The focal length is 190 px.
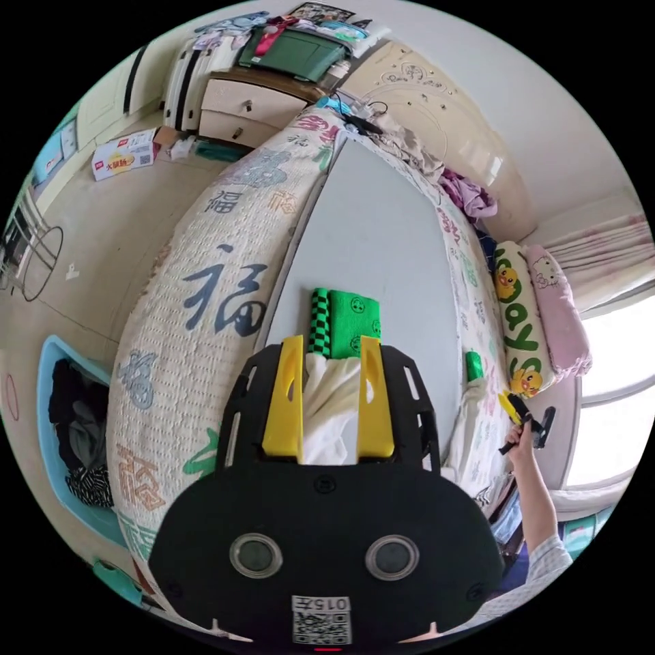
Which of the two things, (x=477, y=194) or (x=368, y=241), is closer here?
(x=368, y=241)

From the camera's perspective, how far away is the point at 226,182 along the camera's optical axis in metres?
0.251

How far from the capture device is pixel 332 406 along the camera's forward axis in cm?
20.8

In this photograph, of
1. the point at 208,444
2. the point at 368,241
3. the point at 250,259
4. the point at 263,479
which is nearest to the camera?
the point at 263,479

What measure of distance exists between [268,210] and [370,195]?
0.951 feet

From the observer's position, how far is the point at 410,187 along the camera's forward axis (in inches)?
22.95

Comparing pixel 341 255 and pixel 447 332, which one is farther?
pixel 447 332

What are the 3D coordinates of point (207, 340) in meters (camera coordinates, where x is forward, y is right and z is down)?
(0.204, -0.149, 0.007)

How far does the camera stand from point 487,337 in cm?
68.9

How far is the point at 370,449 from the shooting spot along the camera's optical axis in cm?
6.2

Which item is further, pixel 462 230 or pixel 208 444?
pixel 462 230

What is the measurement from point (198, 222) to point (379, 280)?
12.84 inches

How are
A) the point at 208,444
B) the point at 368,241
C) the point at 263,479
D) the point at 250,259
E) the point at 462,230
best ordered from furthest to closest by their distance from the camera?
the point at 462,230 → the point at 368,241 → the point at 250,259 → the point at 208,444 → the point at 263,479

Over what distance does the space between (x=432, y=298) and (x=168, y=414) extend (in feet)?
1.836

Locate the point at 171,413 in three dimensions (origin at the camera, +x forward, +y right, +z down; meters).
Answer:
(0.166, -0.186, 0.092)

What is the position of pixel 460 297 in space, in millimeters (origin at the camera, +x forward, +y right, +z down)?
(582, 458, -130)

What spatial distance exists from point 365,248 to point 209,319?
0.299 m

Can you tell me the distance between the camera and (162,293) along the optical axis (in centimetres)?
18.8

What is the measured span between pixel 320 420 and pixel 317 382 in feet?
0.146

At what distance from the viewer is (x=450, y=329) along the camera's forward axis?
0.470 meters

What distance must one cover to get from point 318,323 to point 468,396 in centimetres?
52.3

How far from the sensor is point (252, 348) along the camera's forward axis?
226 mm

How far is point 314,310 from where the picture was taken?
0.803 feet
